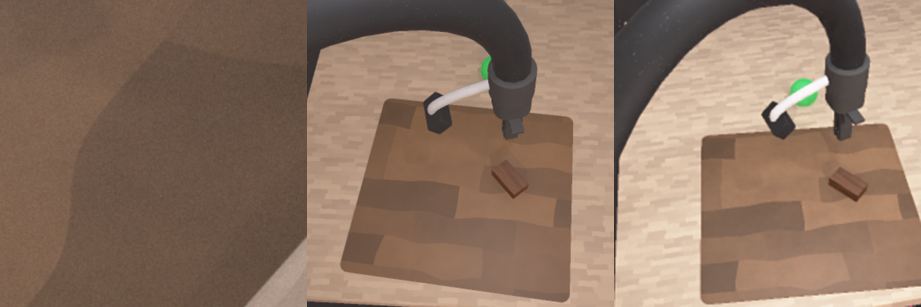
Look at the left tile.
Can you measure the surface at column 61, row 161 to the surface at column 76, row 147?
About 0.6 centimetres

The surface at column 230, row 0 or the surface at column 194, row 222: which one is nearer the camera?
The surface at column 230, row 0

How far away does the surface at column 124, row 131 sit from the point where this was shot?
About 19.5 centimetres

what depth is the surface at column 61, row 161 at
About 20.0 centimetres

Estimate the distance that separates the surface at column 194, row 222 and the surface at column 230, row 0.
About 7.1 centimetres

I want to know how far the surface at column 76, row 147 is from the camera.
About 19.7 centimetres

